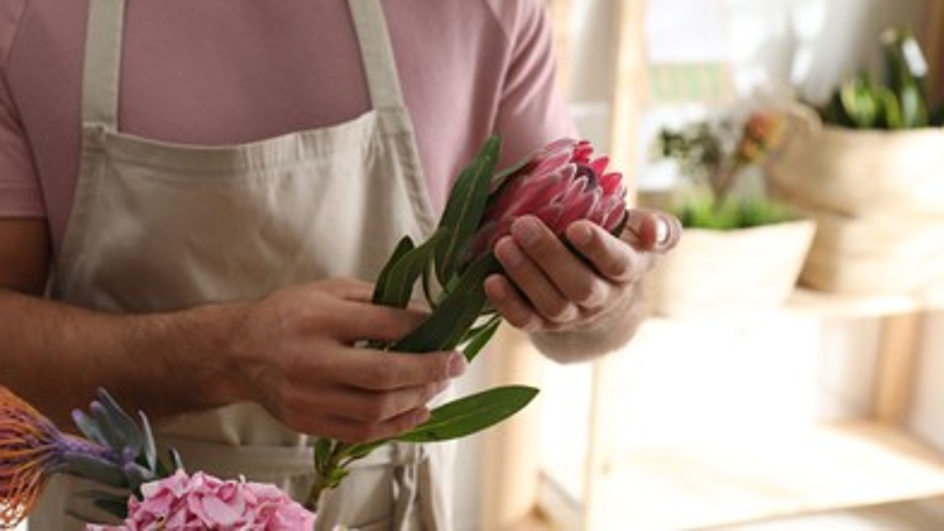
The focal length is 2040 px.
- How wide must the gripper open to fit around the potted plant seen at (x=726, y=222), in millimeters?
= 193
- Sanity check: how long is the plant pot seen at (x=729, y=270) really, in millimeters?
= 176
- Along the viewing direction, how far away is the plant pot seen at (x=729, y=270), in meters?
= 2.113
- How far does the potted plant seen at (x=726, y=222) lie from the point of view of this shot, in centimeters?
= 211.6
